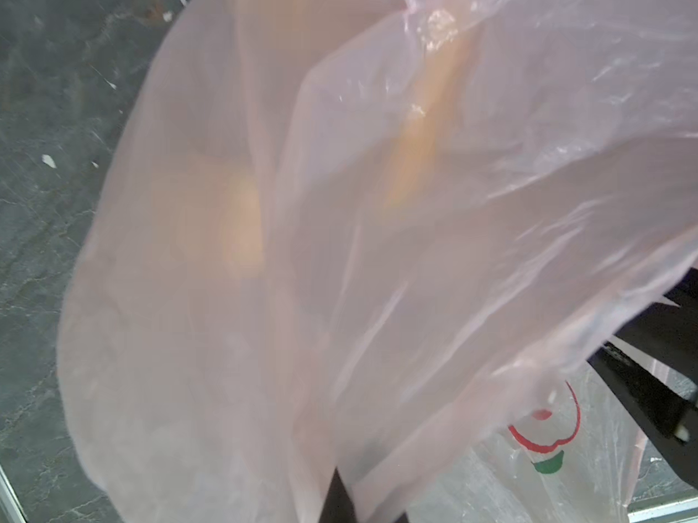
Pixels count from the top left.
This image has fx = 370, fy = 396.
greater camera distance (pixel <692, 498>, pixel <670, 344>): pixel <692, 498>
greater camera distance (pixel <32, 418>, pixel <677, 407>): pixel <32, 418>
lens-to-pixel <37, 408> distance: 0.32 m
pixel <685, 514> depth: 0.30 m
